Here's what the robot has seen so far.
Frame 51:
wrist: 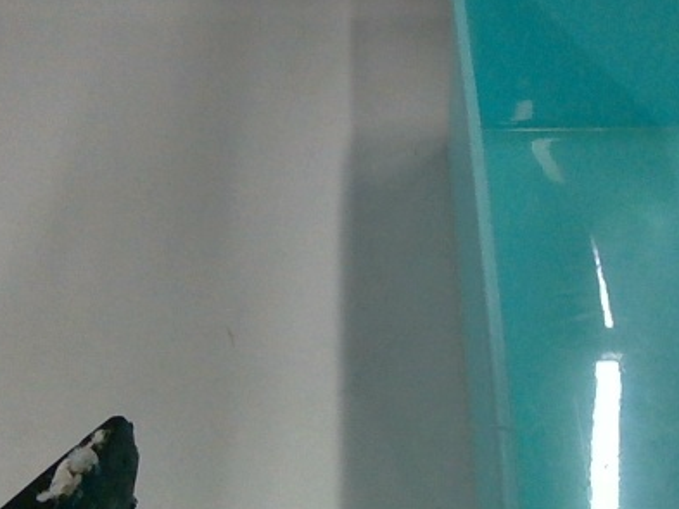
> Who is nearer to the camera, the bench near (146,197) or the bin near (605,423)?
bin
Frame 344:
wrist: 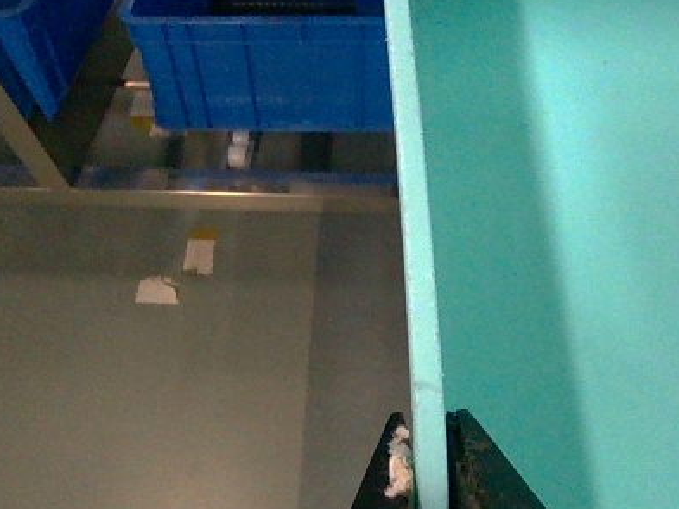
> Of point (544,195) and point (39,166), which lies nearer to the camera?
point (544,195)
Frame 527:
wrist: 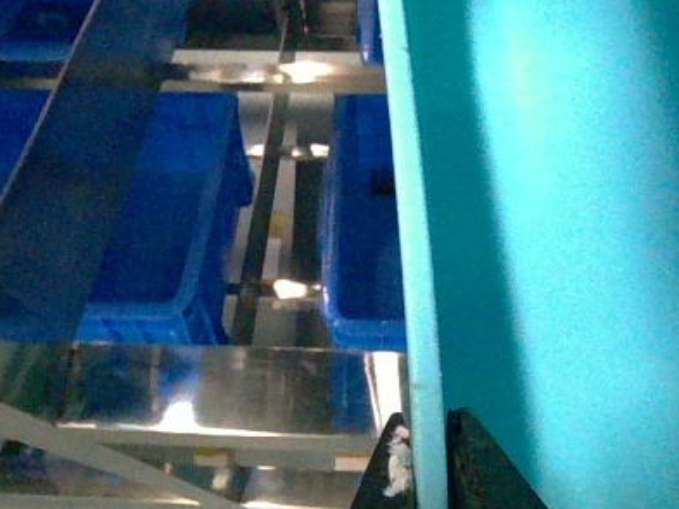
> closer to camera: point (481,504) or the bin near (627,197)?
point (481,504)
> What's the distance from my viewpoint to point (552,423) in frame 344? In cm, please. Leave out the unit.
17.2
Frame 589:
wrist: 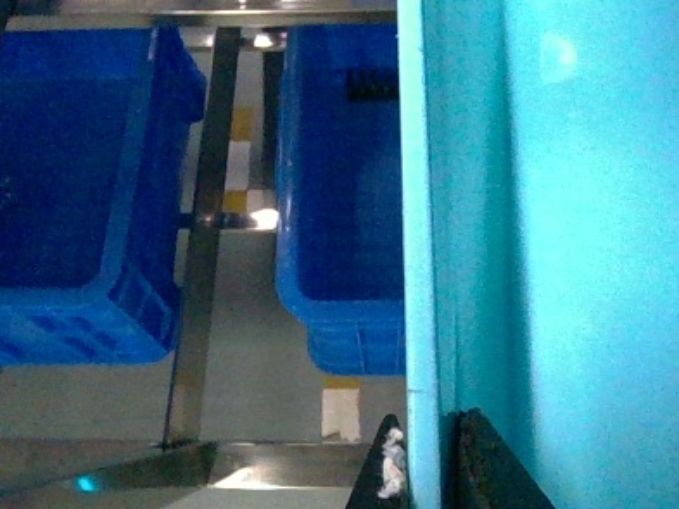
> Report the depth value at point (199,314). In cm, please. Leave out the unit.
64.4
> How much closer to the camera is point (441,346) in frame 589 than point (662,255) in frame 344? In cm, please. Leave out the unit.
10.0
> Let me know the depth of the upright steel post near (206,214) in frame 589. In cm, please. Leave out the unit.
68.4
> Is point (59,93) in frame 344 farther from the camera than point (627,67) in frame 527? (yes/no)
yes
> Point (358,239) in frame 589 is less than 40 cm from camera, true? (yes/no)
no
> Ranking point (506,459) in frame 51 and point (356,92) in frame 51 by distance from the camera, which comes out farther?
point (356,92) in frame 51
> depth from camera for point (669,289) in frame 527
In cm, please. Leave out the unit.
18.3
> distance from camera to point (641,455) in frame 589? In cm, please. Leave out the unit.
16.5
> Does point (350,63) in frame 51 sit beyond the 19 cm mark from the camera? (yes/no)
yes
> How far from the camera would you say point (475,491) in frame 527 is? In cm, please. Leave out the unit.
7.9
